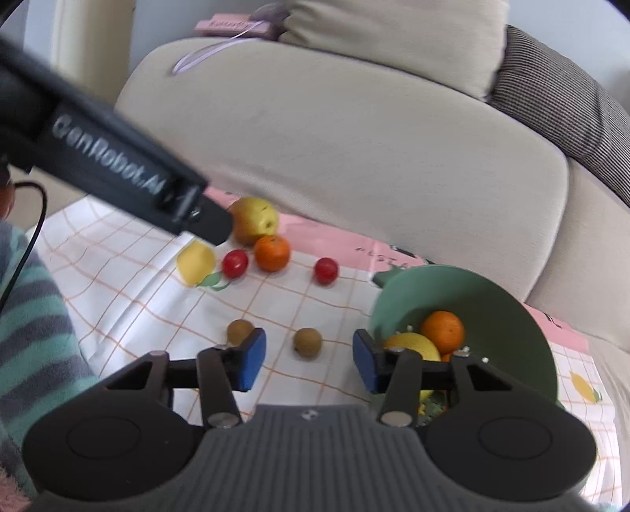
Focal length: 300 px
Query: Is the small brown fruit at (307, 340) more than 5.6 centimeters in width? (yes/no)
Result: no
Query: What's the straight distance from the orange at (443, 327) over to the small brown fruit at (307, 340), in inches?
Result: 5.5 inches
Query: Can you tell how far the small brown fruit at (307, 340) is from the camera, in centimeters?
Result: 26.9 centimeters
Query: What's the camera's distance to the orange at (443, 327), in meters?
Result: 0.280 meters
